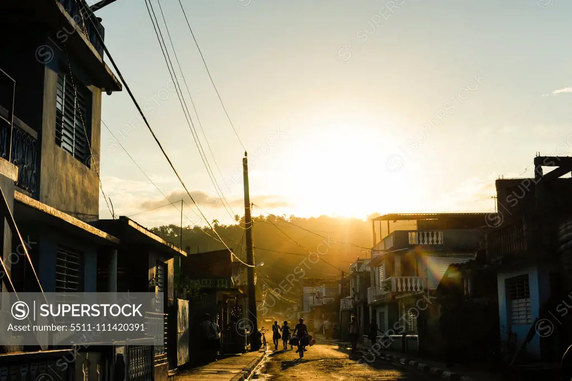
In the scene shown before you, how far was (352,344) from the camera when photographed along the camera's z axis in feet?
114

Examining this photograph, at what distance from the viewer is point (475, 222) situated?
153 ft

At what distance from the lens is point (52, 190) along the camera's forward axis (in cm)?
1134

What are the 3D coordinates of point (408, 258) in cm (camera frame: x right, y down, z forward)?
(811, 451, 4219)

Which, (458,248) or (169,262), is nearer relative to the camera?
(169,262)

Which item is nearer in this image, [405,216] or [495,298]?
[495,298]

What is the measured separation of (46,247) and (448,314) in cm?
1545

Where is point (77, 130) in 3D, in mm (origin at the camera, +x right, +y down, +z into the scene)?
(-4381, -1261, 13328)

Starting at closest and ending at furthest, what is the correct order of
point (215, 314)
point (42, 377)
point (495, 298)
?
point (42, 377)
point (495, 298)
point (215, 314)

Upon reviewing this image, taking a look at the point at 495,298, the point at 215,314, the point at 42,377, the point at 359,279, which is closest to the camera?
the point at 42,377

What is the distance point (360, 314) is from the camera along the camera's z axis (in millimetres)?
61000

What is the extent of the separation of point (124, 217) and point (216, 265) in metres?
24.0

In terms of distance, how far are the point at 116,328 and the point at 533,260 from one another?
12590 mm

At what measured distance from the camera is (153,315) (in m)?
14.8

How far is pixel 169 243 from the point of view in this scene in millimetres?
18359

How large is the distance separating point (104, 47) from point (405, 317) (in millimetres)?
33851

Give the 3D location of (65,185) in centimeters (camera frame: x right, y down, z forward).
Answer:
(-419, -9, 1207)

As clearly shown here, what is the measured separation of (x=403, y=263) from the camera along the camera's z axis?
42.8 m

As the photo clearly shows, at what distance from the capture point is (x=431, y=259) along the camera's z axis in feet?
133

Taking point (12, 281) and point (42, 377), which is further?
point (12, 281)

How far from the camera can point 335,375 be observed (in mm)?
19078

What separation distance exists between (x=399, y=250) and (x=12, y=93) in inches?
1360

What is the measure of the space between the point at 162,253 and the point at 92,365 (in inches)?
349
